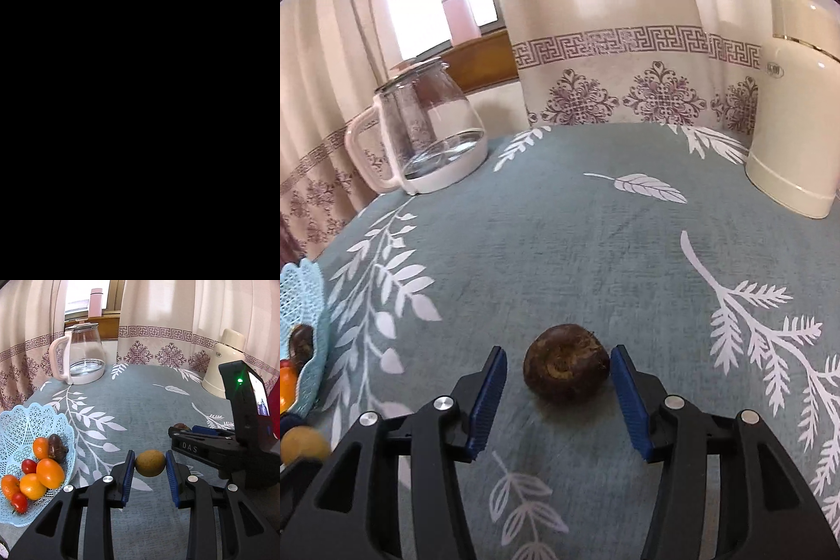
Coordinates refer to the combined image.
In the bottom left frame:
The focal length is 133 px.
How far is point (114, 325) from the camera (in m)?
0.463
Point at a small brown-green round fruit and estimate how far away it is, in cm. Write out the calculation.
Position in the image: (150, 463)
Opposite edges: (150, 449), (150, 477)
Span in pixels = 477 − 449 = 28 px
Real span ≈ 2.5 cm
Distance = focal length × real span / span in pixels = 133 × 2.5 / 28 = 11.9 cm
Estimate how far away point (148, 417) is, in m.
0.285
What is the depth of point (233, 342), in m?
0.311
